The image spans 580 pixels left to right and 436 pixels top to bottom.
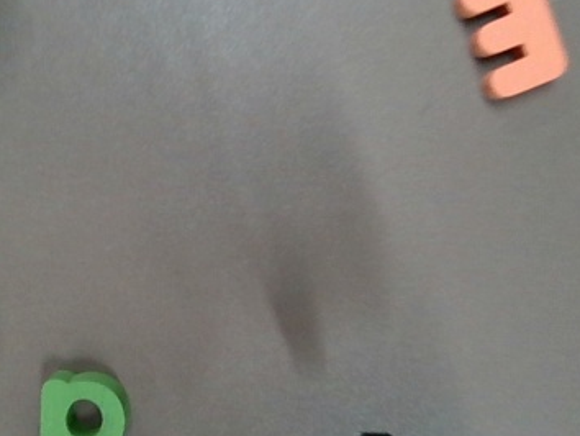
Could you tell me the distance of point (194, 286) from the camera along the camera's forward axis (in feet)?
0.59

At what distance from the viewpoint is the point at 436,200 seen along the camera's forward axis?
18.4 cm

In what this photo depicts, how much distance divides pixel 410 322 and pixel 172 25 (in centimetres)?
10.7

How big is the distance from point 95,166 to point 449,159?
9.9cm

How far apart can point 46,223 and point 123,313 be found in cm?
3.4

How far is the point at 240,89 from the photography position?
17.6 cm

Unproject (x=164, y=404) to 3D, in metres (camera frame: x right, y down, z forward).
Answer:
(-0.037, 0.055, 0.183)

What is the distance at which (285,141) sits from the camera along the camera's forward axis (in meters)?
0.18

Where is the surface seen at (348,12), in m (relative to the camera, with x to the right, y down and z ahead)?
(0.015, -0.056, 0.177)

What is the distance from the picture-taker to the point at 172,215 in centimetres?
17.8

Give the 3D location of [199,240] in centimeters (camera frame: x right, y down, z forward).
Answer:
(-2.6, 0.6, 17.9)

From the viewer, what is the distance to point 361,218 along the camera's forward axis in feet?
0.60

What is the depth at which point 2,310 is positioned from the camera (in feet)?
0.58

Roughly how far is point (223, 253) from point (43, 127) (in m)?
0.06

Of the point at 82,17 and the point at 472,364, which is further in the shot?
the point at 472,364

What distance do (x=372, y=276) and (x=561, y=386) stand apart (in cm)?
6.4

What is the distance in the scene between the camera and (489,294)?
18.9 centimetres

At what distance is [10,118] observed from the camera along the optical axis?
0.17 metres

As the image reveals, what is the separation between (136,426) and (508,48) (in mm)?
148
